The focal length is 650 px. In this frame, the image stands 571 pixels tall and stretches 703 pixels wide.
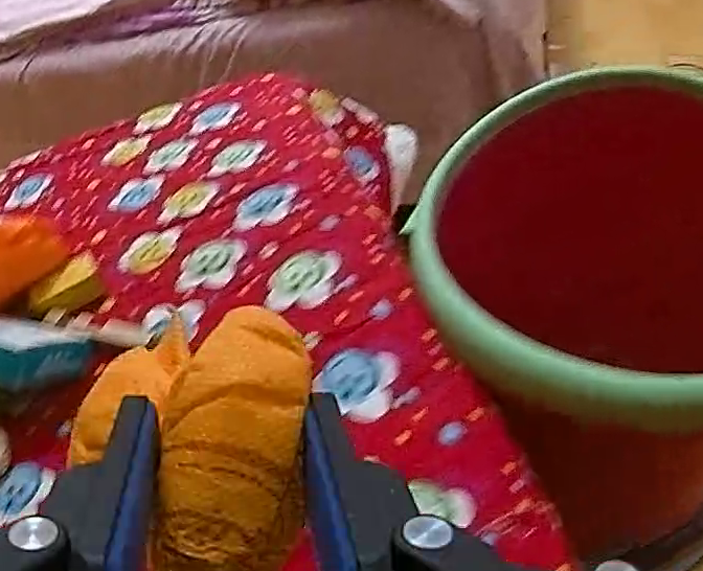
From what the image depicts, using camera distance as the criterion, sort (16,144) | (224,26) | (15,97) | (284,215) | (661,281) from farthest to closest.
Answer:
(16,144) → (15,97) → (224,26) → (661,281) → (284,215)

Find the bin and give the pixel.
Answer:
(620, 372)

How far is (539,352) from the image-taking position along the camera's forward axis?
248 millimetres

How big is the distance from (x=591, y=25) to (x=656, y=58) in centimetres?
27.2

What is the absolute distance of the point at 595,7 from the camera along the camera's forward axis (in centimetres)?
180.7

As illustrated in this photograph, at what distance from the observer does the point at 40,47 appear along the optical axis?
1132 mm

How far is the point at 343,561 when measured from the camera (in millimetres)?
78

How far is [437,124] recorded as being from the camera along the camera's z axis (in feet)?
3.090

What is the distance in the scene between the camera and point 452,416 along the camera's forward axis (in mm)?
253

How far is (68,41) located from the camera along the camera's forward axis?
3.628ft

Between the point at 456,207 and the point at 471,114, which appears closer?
the point at 456,207

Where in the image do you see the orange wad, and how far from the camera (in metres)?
(223, 456), 0.107 metres

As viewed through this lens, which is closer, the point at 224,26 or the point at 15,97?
the point at 224,26

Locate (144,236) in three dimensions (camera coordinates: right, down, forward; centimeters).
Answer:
(-12.8, -3.0, 38.4)

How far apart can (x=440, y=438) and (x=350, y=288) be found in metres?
0.096

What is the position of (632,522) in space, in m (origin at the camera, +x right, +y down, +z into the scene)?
(0.174, 0.140, 0.343)

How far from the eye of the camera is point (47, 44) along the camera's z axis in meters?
1.125

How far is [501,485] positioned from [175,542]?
6.06 inches

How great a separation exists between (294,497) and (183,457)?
0.071ft
